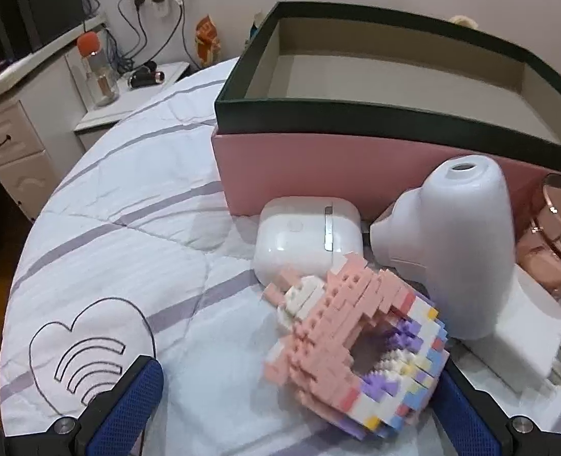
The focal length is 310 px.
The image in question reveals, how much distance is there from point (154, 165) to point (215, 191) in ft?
0.162

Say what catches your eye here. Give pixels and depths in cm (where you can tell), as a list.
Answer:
- large open box (400, 101)
- knobbly building-block model (349, 340): 8.5 cm
- white quilt (206, 289): 12.2 cm
- glossy white rounded case (306, 238): 11.9 cm

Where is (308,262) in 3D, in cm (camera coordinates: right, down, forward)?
(1.0, 1.3, 11.4)

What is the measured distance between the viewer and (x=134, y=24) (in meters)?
0.883

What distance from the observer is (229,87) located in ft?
0.391

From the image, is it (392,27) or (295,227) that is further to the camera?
(392,27)

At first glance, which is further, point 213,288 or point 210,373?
point 213,288

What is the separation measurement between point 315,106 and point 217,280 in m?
0.078

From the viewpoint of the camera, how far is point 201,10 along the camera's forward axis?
0.876m

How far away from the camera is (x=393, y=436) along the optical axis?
0.272ft

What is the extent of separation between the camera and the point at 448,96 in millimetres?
229

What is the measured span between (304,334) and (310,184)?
0.070 meters

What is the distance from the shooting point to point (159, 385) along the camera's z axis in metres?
0.094

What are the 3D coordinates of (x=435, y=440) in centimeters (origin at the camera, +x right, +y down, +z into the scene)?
(5.4, 7.2, 8.0)

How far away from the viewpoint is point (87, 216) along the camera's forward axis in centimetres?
15.2

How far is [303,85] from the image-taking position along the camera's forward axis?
0.232 meters

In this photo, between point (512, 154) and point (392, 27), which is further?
point (392, 27)
